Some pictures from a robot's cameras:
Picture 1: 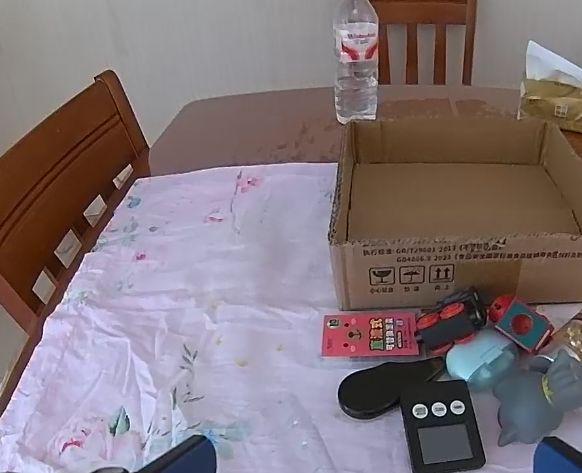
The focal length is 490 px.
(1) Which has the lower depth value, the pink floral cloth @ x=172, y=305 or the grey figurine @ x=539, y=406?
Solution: the grey figurine
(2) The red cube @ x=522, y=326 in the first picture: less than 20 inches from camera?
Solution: yep
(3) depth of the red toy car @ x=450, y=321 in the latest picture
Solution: 13.5 inches
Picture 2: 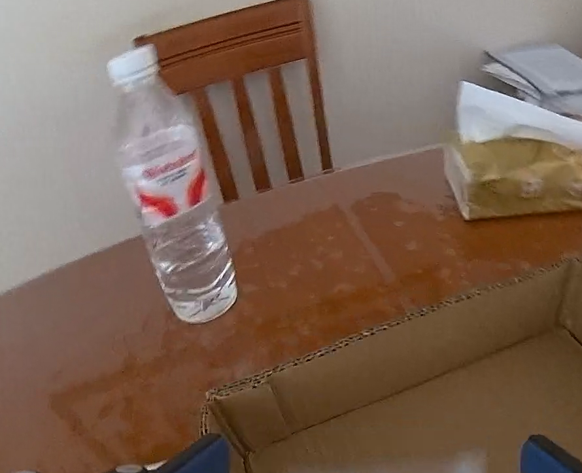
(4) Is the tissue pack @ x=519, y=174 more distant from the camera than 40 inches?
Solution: nope
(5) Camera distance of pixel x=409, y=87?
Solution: 47.7 inches
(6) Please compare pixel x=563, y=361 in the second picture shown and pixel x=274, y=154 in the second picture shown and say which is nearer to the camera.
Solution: pixel x=563, y=361 in the second picture shown
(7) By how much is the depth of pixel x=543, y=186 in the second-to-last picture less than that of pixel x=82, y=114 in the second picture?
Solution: 20.4 inches
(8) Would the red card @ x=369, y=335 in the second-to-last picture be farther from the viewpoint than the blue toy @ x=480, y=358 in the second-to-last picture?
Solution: yep
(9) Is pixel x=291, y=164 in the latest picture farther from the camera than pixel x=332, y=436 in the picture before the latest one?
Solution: yep
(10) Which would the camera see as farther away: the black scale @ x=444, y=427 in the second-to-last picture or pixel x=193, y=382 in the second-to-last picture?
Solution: pixel x=193, y=382 in the second-to-last picture
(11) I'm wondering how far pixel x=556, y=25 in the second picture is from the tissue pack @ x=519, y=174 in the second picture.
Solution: 43.8 inches
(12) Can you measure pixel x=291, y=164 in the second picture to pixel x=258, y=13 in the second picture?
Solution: 14.7 inches
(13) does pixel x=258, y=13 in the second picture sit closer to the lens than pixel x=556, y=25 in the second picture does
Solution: yep
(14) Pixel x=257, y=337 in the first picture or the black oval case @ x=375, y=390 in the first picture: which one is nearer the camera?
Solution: the black oval case @ x=375, y=390 in the first picture
